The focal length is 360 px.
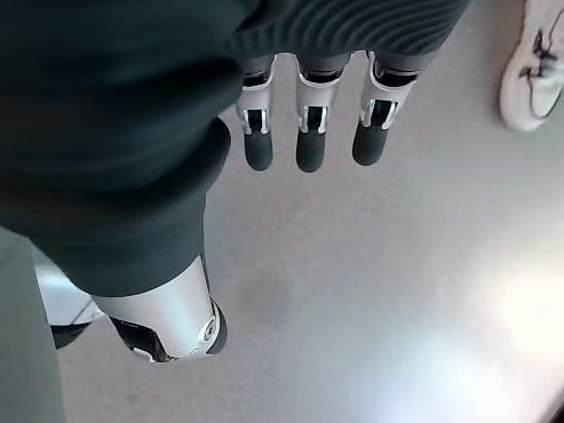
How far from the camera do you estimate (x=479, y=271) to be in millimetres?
653

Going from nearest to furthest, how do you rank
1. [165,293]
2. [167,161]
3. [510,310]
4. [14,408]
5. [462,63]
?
[167,161]
[165,293]
[14,408]
[462,63]
[510,310]

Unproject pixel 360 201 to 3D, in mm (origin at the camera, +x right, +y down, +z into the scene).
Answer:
(131, -15, 606)

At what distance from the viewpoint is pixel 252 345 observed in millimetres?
598

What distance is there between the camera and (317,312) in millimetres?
612

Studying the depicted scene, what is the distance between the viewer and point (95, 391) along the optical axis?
0.568 meters

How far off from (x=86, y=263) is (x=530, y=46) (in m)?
0.646

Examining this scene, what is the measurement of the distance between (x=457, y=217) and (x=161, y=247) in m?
0.639

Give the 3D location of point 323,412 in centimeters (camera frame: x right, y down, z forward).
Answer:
(7.5, 36.6, 63.3)

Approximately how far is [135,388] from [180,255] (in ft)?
1.985

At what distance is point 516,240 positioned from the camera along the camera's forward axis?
656 millimetres

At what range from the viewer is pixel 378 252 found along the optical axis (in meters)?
0.616

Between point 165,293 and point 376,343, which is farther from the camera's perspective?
point 376,343

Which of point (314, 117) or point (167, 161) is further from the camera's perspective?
point (314, 117)

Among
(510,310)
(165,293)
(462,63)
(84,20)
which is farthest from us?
(510,310)

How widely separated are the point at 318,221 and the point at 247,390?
319 millimetres

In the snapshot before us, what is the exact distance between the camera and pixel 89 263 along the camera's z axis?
0.079 meters

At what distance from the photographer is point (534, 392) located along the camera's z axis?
2.359 ft

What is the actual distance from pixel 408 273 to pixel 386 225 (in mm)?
98

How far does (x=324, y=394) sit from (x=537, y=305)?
436 mm

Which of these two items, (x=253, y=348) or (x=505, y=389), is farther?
(x=505, y=389)

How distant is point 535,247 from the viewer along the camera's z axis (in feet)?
2.180

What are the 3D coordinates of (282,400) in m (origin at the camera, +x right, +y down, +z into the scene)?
(0.000, 0.337, 0.618)
